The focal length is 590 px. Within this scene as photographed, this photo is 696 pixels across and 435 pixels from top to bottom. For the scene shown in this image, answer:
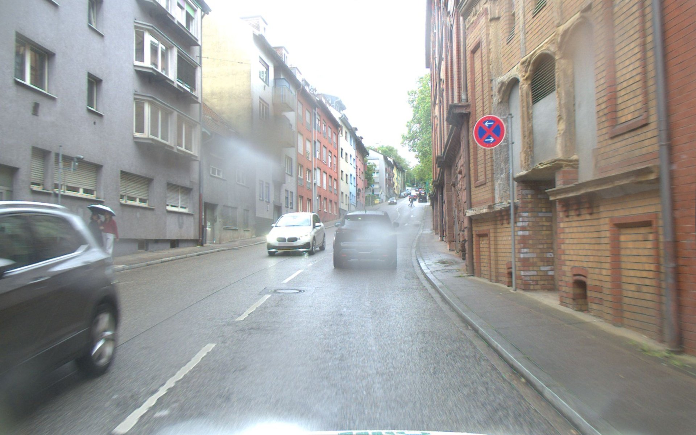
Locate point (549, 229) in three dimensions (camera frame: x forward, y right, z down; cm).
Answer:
(1058, 353, 27)

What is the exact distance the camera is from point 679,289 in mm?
5935

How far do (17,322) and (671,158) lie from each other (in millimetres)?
6102

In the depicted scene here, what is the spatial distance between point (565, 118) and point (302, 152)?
45818 mm

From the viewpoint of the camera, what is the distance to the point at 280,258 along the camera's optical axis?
66.7ft

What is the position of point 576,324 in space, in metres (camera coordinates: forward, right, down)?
(7.47, 2.84, 1.34)

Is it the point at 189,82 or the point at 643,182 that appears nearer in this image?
the point at 643,182

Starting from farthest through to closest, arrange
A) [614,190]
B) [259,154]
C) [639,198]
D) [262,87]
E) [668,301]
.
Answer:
[262,87] → [259,154] → [614,190] → [639,198] → [668,301]

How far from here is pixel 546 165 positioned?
30.7 feet

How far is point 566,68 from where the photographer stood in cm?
909

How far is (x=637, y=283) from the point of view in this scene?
697cm

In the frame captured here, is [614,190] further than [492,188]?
No

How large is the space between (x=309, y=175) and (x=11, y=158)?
42238 millimetres

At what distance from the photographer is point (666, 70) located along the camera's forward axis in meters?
6.09

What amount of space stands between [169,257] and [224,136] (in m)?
11.3

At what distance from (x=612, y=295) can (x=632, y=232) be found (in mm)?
923

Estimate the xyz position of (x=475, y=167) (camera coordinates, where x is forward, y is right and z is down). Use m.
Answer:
(13.42, 2.79, -1.02)

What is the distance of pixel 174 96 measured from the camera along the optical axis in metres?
26.6

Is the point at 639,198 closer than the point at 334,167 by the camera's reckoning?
Yes

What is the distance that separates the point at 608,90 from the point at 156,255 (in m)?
18.9

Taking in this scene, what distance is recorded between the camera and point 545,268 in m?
10.5

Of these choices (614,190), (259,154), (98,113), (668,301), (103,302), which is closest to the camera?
(103,302)

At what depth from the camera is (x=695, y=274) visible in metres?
5.87
